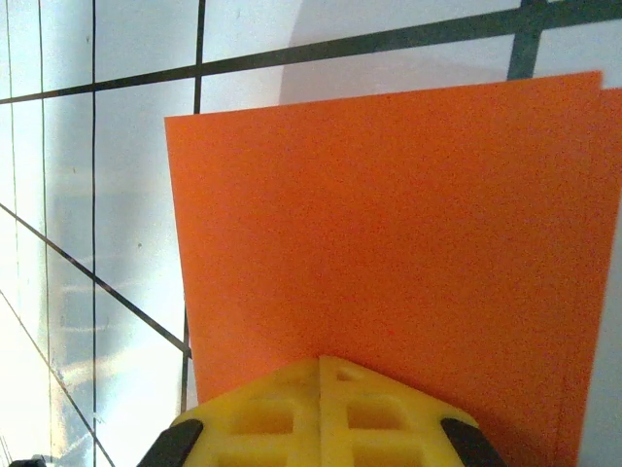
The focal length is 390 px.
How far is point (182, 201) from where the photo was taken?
0.12 meters

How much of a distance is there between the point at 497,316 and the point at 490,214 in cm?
1.7

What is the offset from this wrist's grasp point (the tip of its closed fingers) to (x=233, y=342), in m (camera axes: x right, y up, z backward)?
(-0.025, 0.003, -0.022)

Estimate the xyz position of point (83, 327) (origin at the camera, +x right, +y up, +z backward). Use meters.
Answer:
(-0.137, -0.054, -0.230)

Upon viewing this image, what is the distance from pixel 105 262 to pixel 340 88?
164 mm

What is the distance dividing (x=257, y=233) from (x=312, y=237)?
18 millimetres

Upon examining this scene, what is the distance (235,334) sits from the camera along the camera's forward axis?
0.11 m

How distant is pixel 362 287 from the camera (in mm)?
80

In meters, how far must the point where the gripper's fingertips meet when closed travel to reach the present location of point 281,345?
0.01

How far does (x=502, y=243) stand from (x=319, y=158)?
0.129ft

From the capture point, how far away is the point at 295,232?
0.292 ft

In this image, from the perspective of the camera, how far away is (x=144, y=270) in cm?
16.5

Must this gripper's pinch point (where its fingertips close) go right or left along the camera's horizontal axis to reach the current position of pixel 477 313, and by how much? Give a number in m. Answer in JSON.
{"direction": "right", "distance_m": 0.027}

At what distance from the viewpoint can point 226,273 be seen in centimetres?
11.0

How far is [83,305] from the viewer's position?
0.23 metres

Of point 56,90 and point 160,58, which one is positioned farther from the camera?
point 56,90

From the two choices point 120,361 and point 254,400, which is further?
point 120,361

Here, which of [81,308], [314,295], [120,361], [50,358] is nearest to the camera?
[314,295]

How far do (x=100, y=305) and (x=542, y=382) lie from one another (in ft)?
0.69

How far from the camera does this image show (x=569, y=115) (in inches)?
2.13

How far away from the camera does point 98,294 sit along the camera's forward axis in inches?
8.16

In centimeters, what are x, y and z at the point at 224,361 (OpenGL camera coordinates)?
(-2.7, -3.9, -12.0)

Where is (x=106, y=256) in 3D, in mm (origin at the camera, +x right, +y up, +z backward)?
(-105, -10, -195)

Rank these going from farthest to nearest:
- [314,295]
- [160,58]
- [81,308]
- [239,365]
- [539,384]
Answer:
[81,308] → [160,58] → [239,365] → [314,295] → [539,384]

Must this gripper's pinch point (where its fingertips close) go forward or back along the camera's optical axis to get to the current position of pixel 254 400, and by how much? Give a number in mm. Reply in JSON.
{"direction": "back", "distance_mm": 22}

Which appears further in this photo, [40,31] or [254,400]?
[40,31]

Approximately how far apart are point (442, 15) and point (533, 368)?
6.4cm
